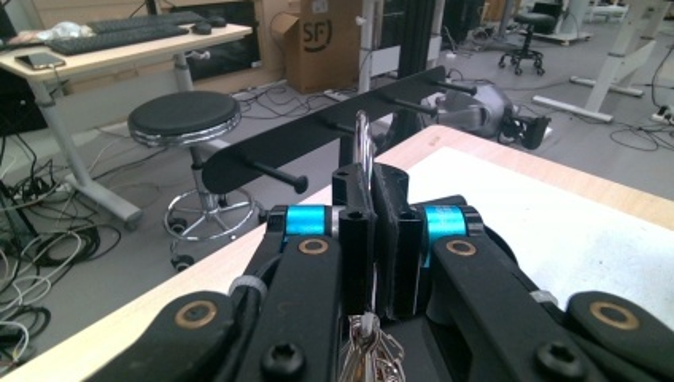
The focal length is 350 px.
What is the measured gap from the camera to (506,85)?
2810 mm

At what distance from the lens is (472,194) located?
1.565 feet

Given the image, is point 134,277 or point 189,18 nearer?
point 134,277

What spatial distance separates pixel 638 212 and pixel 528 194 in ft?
0.481

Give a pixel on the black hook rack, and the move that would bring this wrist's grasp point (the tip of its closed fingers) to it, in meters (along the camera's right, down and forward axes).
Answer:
(318, 134), offset (-0.021, -0.041, 0.106)

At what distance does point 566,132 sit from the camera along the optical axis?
2127 mm

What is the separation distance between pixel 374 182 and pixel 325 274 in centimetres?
4.7

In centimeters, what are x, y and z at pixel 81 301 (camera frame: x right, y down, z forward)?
(-80.8, 35.6, 108.6)

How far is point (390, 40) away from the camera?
2294 millimetres

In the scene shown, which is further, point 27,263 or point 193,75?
point 193,75

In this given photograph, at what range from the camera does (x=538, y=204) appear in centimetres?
45.9

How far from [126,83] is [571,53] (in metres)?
4.275

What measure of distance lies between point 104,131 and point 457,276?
2.494m

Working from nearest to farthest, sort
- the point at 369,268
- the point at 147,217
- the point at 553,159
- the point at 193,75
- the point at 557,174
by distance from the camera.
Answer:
the point at 369,268, the point at 557,174, the point at 147,217, the point at 553,159, the point at 193,75

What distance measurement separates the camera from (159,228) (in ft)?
4.497

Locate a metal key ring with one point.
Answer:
(363, 152)

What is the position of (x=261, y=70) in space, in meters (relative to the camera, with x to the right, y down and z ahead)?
(-0.578, -0.925, 2.679)

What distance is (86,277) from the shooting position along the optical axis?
116.3 cm

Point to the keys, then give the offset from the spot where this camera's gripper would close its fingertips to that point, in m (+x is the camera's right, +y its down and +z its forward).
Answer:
(366, 344), offset (-0.002, 0.037, -0.016)

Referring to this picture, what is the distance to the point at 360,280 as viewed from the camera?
0.284ft
